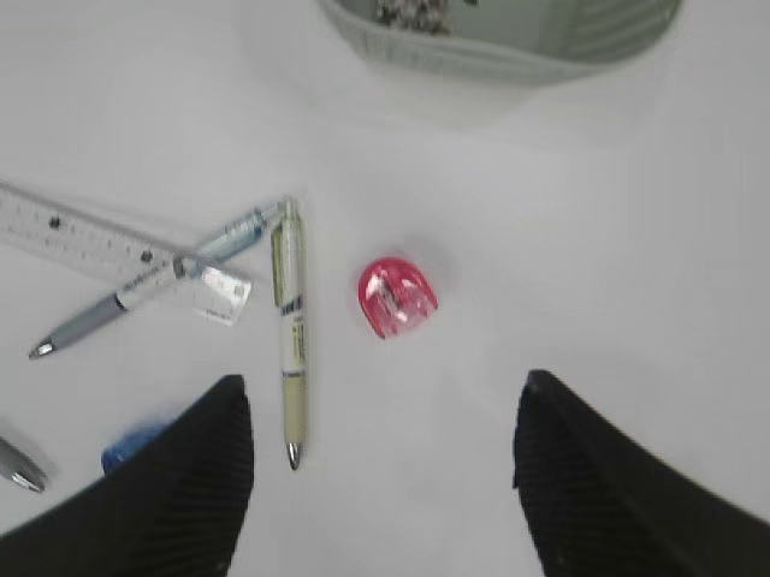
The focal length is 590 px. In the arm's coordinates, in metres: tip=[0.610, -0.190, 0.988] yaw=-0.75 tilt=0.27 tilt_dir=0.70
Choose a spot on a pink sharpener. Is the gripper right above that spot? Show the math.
Pink sharpener: pixel (397, 297)
Going straight down, the gripper lands at: (362, 256)
Error right in the picture ≈ 0.018 m
Error up in the picture ≈ -0.019 m
Picture right, in the arm's axes = (cos(yaw), sin(yaw)) = (cos(-0.75), sin(-0.75)) = (0.732, -0.682)
Picture up, in the arm's axes = (-sin(yaw), cos(yaw)) = (0.682, 0.732)
Move = error right · picture right + error up · picture up = 0.018 · (0.732, -0.682) + (-0.019) · (0.682, 0.732) = (0.000, -0.026) m
Target = tip + move = (0.610, -0.190) + (0.000, -0.026) = (0.610, -0.216) m
Length of the move = √(0.000² + (-0.026)²) = 0.026 m
Lined up (within 0.02 m)? 0.026 ≥ 0.02, so no
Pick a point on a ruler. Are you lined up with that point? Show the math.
Ruler: pixel (114, 253)
Going straight down, the gripper lands at: (362, 256)
Error right in the picture ≈ -0.127 m
Error up in the picture ≈ 0.003 m
Picture right, in the arm's axes = (cos(yaw), sin(yaw)) = (cos(-0.75), sin(-0.75)) = (0.732, -0.682)
Picture up, in the arm's axes = (-sin(yaw), cos(yaw)) = (0.682, 0.732)
Move = error right · picture right + error up · picture up = -0.127 · (0.732, -0.682) + 0.003 · (0.682, 0.732) = (-0.091, 0.089) m
Target = tip + move = (0.610, -0.190) + (-0.091, 0.089) = (0.519, -0.101) m
Length of the move = √((-0.091)² + 0.089²) = 0.127 m
Lined up (within 0.02 m)? 0.127 ≥ 0.02, so no
